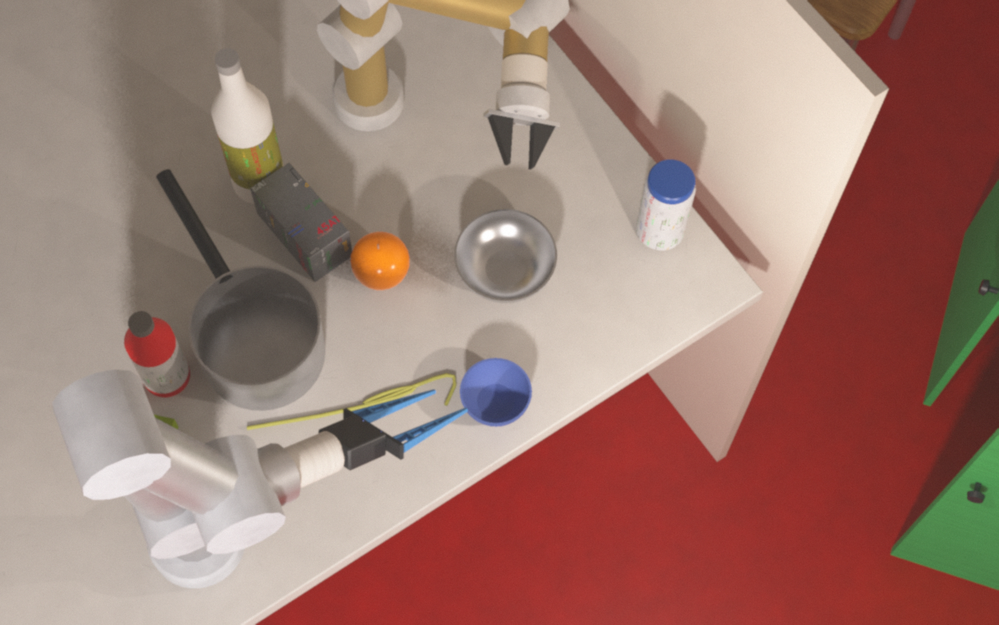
The z-distance from the camera to the bottle seen at column 243, row 126 is 6.3 feet.
The estimated depth of the point at column 113, row 477 from the camera is 4.8 feet.
The estimated depth of the box seen at column 302, row 222 from the camera is 6.6 feet.
Measured from the camera, the point at column 286, row 611 is 8.6 feet away.
The depth at the point at column 857, row 348 is 9.3 feet.
The direct distance between the jar seen at column 666, row 205 and the point at column 286, row 611 works out to 3.7 feet.
The jar seen at column 666, row 205 lies at roughly 6.4 feet from the camera.
